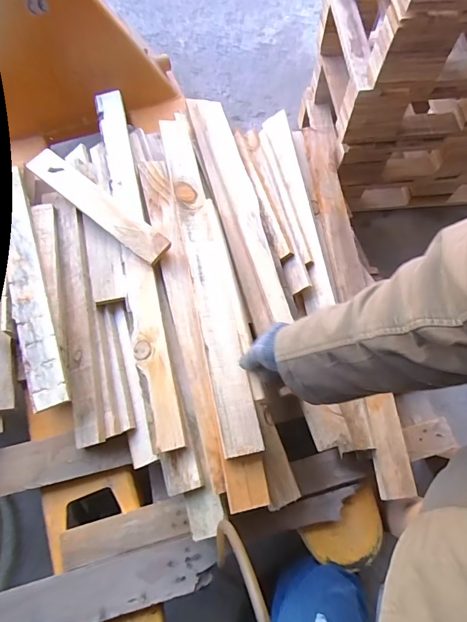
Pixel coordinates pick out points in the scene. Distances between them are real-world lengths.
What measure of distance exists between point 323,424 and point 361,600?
258 millimetres

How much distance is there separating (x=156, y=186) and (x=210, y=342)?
37.6 centimetres

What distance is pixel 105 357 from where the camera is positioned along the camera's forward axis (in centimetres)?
70.2

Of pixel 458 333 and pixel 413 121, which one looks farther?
pixel 413 121

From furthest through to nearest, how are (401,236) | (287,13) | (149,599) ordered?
(287,13) → (401,236) → (149,599)

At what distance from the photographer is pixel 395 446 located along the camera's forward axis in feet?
2.190

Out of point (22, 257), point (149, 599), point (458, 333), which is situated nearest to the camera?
point (458, 333)

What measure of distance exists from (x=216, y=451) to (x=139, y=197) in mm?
517

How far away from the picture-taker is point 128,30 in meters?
0.892

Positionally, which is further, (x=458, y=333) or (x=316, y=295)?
(x=316, y=295)

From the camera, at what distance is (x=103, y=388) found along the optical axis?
2.241ft

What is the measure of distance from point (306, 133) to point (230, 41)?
0.667m

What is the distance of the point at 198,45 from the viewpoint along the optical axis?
1.302 metres

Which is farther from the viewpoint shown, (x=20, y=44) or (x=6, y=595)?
(x=20, y=44)

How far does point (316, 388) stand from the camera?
1.587 feet

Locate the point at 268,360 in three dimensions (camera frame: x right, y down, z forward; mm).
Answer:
(49, 69, 538)

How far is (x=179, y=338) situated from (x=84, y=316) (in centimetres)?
19.0

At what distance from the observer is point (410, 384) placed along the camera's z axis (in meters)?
0.391

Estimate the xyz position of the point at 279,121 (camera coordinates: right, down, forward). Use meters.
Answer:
(0.105, -0.435, 0.883)

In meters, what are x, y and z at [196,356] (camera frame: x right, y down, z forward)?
(-0.064, 0.078, 0.666)

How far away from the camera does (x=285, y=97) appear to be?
1.228 m

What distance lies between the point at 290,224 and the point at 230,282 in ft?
0.641

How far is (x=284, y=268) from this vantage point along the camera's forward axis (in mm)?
769
